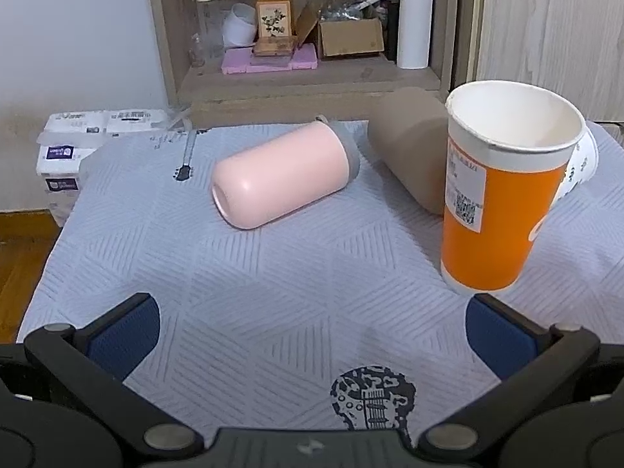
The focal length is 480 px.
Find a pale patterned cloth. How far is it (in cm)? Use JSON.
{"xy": [275, 291], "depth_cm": 33.3}
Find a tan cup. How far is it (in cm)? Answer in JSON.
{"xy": [407, 158], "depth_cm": 38.0}
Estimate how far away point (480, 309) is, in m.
0.129
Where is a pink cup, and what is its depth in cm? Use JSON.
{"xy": [285, 185], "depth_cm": 37.2}
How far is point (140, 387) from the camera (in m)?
0.266
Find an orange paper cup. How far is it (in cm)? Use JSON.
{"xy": [498, 193], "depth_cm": 25.4}
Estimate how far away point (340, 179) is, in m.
0.397
